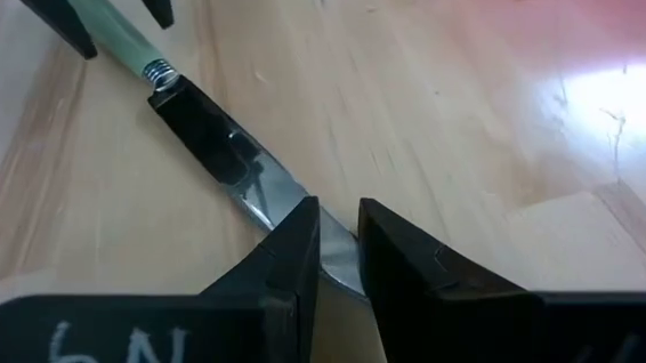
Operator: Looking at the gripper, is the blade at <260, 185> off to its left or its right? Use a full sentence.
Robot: In this image, the blade at <260, 185> sits on the gripper's left.
